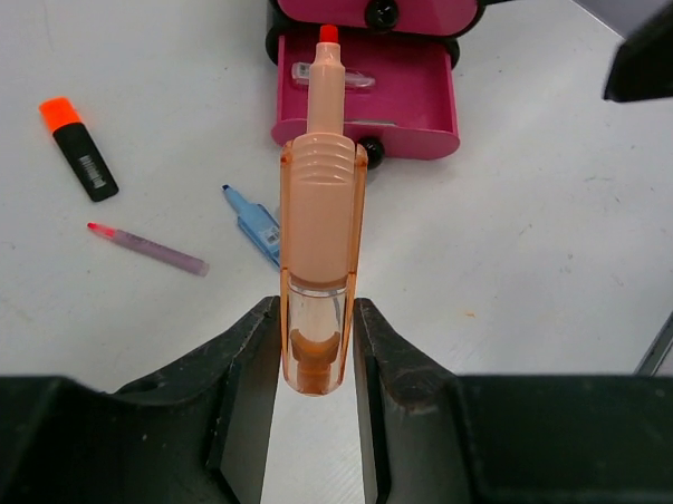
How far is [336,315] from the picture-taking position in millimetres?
142

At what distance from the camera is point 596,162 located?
1.597ft

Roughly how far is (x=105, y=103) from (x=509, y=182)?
406 mm

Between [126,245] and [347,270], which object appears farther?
[126,245]

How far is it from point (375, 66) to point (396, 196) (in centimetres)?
15.1

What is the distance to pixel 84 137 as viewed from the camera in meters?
0.377

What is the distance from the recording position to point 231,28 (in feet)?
1.548

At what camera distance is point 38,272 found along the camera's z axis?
34.1 cm

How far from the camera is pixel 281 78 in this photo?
404 millimetres

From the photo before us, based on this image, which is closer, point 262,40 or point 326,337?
point 326,337

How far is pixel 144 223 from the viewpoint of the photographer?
1.219 feet

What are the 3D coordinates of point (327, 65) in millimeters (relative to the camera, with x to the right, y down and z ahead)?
(-3, -55, 129)

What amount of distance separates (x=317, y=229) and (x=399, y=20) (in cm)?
33.8

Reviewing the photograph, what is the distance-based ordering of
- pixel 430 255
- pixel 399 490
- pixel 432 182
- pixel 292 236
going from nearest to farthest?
1. pixel 399 490
2. pixel 292 236
3. pixel 430 255
4. pixel 432 182

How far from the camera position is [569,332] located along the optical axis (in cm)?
40.0

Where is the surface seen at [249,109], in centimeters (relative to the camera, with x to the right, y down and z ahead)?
(-8.6, -14.1, 43.5)

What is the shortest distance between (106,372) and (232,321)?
0.099m

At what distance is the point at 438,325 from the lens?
38.1cm

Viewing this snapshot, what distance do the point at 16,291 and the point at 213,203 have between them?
167mm

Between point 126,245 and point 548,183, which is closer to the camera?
point 126,245

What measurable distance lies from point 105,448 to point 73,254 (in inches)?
14.32

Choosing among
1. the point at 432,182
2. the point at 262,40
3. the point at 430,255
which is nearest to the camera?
the point at 430,255

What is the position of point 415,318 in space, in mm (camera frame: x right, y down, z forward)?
(69, 58, 380)
